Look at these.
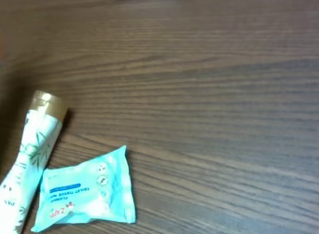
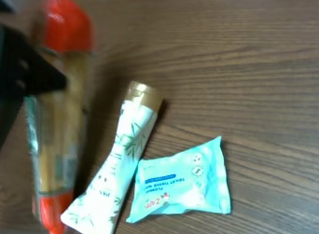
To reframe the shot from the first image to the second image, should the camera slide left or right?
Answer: left
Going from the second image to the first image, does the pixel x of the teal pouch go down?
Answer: yes
